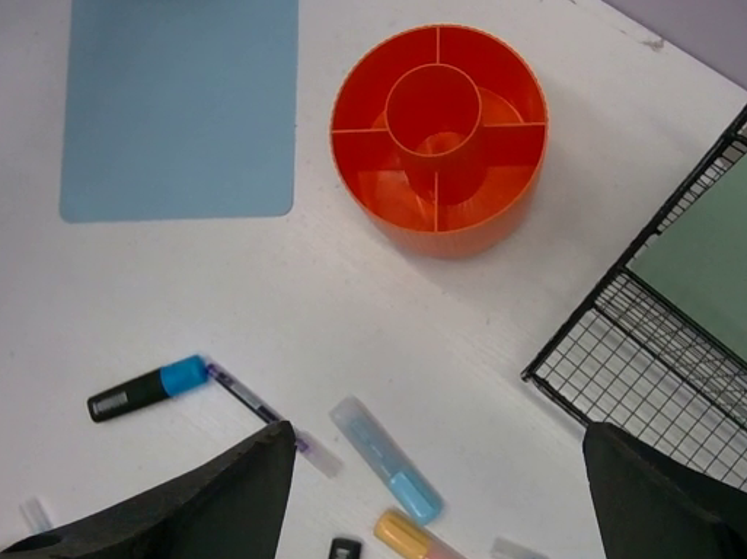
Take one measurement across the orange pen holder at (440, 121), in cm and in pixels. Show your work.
True span ≈ 15.3 cm
Edges: (334, 112), (540, 164)
Apparent span = sqrt((540 - 334)^2 + (164 - 112)^2) = 212 px
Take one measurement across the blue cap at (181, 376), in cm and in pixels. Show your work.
True span ≈ 3.8 cm
Edges: (162, 384), (205, 367)
Apparent span = sqrt((205 - 162)^2 + (384 - 367)^2) = 46 px
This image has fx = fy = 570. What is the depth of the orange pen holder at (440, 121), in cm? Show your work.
Depth = focal length * true span / apparent span = 570 * 15.3 / 212 = 41.1 cm
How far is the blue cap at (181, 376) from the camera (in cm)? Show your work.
Depth = focal length * true span / apparent span = 570 * 3.8 / 46 = 47.1 cm
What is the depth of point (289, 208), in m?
0.49
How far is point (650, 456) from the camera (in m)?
0.11
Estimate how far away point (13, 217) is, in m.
0.51
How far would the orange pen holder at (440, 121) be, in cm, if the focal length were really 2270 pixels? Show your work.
Depth = focal length * true span / apparent span = 2270 * 15.3 / 212 = 163.8 cm
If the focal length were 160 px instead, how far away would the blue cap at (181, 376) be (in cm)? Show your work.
Depth = focal length * true span / apparent span = 160 * 3.8 / 46 = 13.2 cm
